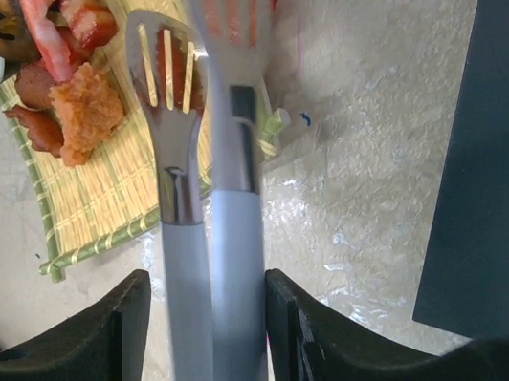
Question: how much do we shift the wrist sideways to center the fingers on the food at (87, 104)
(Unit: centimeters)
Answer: Left: 7.2 cm

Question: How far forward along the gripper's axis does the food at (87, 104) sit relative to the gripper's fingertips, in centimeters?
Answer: 13.4 cm

